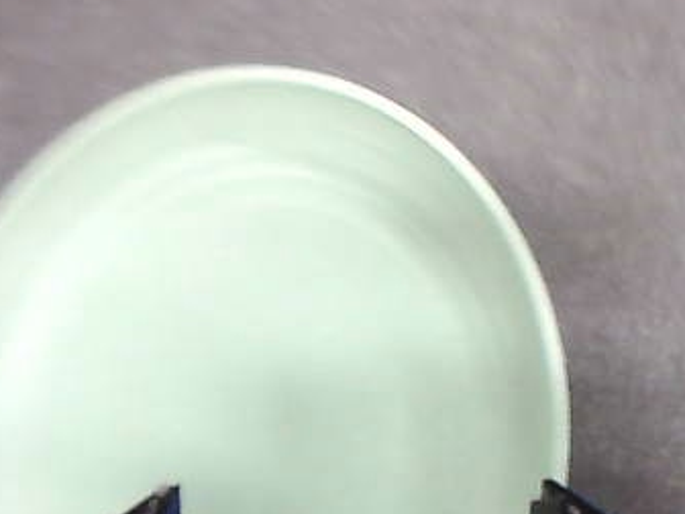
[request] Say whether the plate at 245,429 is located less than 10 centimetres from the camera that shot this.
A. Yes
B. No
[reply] B.
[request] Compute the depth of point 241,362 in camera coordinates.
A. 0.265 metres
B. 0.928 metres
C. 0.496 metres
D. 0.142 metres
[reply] A.
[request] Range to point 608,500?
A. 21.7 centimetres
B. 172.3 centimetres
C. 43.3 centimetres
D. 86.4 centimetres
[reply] A.
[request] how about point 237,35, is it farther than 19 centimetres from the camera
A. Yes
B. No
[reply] A.
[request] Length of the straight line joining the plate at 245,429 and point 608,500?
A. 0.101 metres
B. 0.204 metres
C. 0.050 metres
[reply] A.
